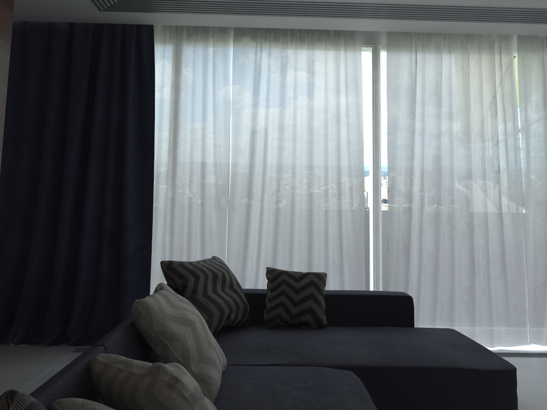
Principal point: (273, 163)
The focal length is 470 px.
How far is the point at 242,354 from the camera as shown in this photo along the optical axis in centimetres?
240

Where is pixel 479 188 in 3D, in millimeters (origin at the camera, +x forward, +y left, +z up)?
(3870, -1694, -212)

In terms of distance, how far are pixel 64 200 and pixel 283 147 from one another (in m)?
1.78

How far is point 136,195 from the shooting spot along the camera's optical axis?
376 centimetres

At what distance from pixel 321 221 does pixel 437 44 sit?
1.78m

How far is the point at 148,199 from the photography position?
376cm

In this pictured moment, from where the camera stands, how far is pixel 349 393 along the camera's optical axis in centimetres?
192

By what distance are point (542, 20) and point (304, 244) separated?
100 inches

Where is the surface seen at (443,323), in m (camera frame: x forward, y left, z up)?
(3.74, -1.35, -1.28)

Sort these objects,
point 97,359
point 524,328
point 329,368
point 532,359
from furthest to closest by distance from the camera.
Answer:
point 524,328 > point 532,359 > point 329,368 > point 97,359

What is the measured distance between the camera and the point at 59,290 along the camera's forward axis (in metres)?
3.62

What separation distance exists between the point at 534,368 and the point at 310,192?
6.51 feet

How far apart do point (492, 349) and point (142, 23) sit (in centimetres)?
381

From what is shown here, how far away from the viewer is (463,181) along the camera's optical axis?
3.86m

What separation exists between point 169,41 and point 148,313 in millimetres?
2785

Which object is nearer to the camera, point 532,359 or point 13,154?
point 532,359

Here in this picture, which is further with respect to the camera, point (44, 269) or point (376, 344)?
point (44, 269)

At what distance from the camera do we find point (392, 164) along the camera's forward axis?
12.6ft

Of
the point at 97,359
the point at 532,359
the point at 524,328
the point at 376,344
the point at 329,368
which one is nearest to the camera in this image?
the point at 97,359

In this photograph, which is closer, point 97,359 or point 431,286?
point 97,359

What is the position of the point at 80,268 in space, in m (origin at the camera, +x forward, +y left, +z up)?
(3.63, 1.48, -0.81)

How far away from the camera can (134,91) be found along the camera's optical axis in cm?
386

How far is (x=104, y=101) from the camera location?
3.83 meters
